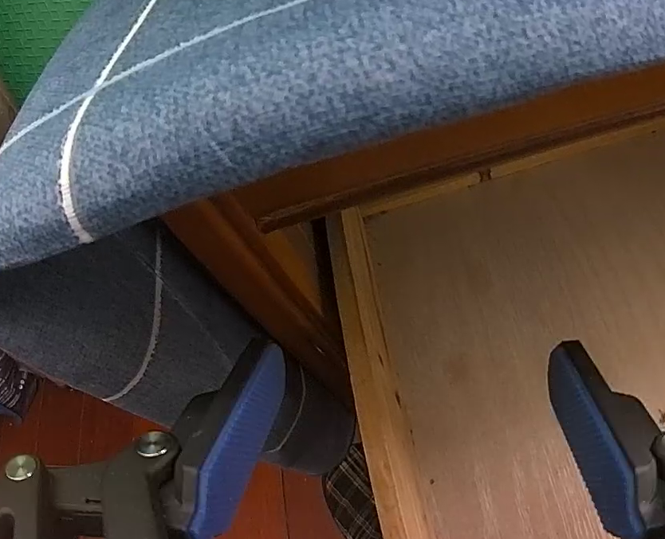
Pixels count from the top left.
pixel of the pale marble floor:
Pale marble floor not visible
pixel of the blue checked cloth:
344,46
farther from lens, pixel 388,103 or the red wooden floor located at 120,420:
The red wooden floor located at 120,420
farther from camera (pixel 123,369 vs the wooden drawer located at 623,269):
The wooden drawer located at 623,269
